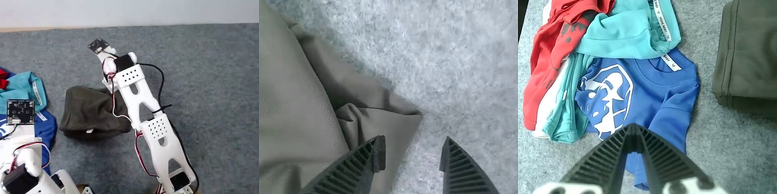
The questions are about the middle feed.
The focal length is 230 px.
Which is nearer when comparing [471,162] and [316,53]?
[471,162]

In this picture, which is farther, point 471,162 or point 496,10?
point 496,10

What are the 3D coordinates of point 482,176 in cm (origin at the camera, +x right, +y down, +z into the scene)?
(3.9, 3.3, 9.2)

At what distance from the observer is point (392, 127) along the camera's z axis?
0.151m

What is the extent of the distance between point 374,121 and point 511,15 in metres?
0.118

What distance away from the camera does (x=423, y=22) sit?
0.508 feet

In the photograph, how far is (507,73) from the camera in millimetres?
160

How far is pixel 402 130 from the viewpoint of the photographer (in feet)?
0.516

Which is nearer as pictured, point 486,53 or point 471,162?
point 471,162

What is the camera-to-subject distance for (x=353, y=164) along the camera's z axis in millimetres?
103

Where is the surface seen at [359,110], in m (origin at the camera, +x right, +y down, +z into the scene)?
(-0.019, 0.009, 0.148)

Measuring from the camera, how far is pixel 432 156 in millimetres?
169

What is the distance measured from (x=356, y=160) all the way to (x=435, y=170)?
0.089 m

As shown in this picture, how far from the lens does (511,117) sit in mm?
165

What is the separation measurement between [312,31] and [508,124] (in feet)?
0.507

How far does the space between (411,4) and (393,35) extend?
23mm

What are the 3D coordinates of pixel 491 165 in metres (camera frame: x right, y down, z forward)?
(0.080, 0.053, 0.170)

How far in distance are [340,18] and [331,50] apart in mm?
22

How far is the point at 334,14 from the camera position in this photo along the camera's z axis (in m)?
0.154

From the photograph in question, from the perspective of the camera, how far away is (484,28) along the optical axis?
156 millimetres

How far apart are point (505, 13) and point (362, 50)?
10.1cm
